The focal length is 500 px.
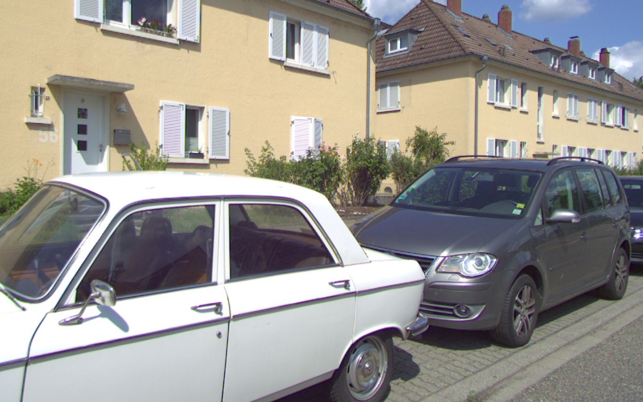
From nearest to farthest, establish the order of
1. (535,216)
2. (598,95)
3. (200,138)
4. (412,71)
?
(535,216) → (200,138) → (412,71) → (598,95)

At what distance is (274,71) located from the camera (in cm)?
1431

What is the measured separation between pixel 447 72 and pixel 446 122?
7.18ft

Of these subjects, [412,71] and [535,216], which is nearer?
[535,216]

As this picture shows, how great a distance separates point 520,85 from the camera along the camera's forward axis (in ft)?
84.9

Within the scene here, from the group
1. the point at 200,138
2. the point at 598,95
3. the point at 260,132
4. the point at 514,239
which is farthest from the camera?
the point at 598,95

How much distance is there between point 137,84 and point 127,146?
143cm

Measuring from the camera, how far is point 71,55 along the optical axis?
10.0 m

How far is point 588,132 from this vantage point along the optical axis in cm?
3149

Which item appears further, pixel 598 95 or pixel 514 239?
pixel 598 95

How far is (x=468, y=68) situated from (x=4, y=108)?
1922 centimetres

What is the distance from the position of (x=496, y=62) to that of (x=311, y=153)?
15116 mm

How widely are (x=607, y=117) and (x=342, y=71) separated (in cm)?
2367

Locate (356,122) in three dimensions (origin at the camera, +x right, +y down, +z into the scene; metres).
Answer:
(1.14, -2.56, 17.10)

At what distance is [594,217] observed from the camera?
5.63m

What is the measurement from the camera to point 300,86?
15.1 m

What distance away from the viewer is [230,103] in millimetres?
13161

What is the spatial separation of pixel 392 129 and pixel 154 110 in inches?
646

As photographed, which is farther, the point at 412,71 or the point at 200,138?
the point at 412,71

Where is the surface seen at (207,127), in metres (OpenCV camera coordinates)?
(-2.99, -1.84, 12.69)

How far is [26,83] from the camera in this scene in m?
9.41

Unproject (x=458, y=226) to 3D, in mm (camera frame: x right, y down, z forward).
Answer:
(1191, 209, 4644)

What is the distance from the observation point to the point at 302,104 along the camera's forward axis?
15189 mm
